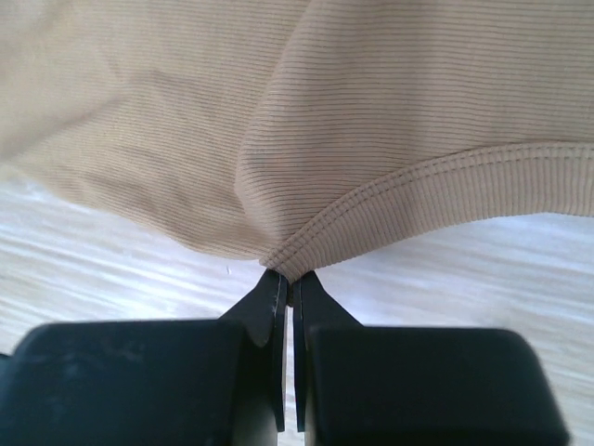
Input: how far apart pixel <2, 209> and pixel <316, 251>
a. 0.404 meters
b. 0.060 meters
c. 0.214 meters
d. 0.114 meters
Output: c. 0.214 meters
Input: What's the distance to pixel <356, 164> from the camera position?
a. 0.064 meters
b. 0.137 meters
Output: b. 0.137 meters
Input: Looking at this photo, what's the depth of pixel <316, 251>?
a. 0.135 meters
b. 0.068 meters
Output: a. 0.135 meters
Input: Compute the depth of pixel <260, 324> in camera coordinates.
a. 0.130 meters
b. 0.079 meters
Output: b. 0.079 meters
